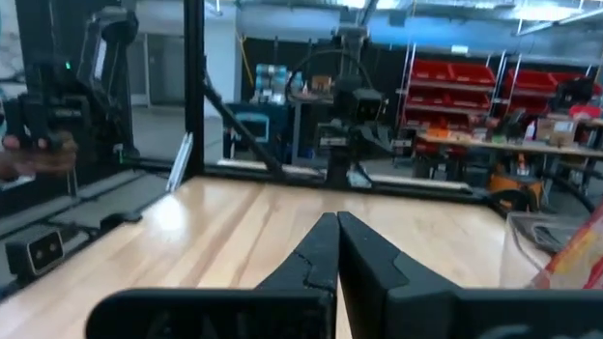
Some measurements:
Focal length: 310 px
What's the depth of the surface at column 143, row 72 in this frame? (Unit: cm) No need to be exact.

The camera is 404 centimetres from the surface at column 143, row 72.

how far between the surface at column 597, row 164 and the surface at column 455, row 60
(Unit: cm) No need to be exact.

Best guess: 200 centimetres.

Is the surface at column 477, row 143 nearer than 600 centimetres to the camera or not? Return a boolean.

True

